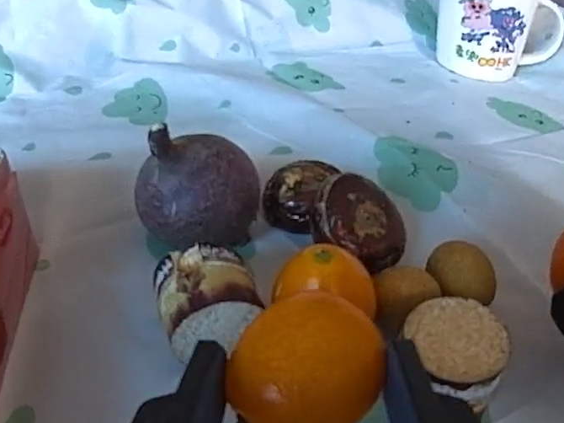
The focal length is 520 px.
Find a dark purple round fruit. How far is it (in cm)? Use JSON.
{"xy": [194, 194], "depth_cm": 18.4}
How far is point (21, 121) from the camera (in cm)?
29.7
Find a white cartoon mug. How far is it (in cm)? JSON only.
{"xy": [489, 4], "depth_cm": 37.1}
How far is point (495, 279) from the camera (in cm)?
18.5
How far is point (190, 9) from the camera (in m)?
0.391
